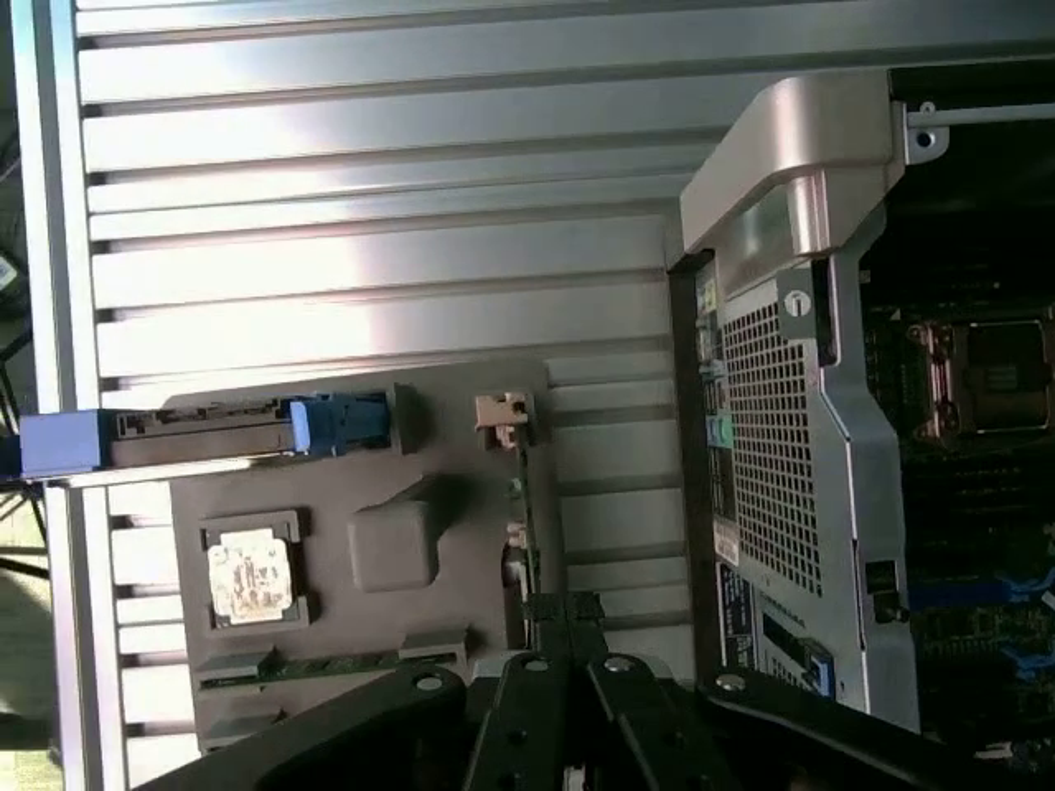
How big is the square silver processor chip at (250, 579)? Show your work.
Physical size ≈ 4.9 cm
Opposite edges: (246, 532), (254, 622)
Size in the image = √((254 − 246)² + (622 − 532)²) = 90 px
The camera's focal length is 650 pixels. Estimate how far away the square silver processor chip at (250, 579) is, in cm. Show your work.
Distance = focal length × physical size ÷ size in the image = 650 × 4.9 ÷ 90 = 35.4 cm
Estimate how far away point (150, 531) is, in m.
0.369
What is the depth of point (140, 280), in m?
0.372
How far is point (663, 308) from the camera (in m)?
0.373
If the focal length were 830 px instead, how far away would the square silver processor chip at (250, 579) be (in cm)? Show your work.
Distance = focal length × physical size ÷ size in the image = 830 × 4.9 ÷ 90 = 45.2 cm
